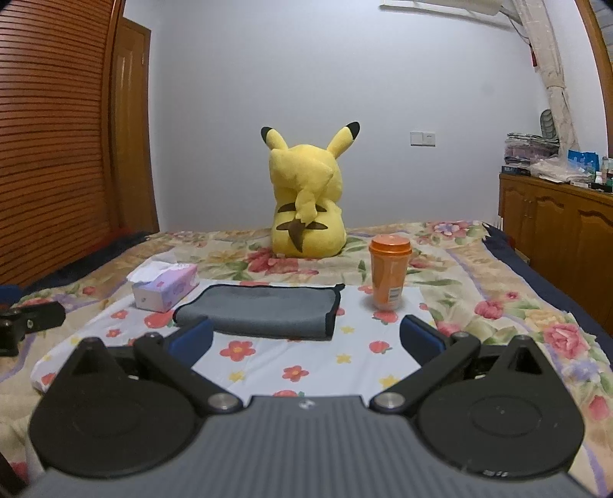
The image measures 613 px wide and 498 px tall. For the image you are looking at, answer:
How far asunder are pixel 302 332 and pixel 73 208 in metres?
0.932

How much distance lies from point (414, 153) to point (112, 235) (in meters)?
1.745

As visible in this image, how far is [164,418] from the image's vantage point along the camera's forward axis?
46 mm

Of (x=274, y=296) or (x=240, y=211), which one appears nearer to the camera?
(x=274, y=296)

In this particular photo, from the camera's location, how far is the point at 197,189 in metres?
1.931

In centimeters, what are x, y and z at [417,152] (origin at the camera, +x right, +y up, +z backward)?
(70.8, 64.5, -167.2)

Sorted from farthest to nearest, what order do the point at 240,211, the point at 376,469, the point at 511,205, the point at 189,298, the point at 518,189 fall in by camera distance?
the point at 240,211 > the point at 511,205 > the point at 518,189 > the point at 189,298 > the point at 376,469

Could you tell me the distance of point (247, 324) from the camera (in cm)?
46.9

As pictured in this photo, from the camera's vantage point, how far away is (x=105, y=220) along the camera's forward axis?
93.0 centimetres

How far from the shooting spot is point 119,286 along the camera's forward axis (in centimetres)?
67.3

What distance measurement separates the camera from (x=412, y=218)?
5.934 ft

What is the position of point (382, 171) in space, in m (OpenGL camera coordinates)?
(0.473, 0.517, -1.744)

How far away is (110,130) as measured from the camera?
87.4 centimetres

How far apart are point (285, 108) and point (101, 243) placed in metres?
1.377

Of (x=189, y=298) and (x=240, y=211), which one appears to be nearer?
(x=189, y=298)

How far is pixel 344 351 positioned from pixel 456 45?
208.8 cm

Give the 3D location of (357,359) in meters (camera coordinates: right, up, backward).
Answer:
(0.073, -0.160, -0.397)

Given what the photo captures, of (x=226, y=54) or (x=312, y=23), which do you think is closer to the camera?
(x=312, y=23)

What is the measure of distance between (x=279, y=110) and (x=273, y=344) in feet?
5.453

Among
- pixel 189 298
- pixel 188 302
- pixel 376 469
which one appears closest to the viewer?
pixel 376 469

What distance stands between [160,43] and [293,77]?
3.973 ft

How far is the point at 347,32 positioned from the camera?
1.465 m

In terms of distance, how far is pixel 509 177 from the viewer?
4.840ft
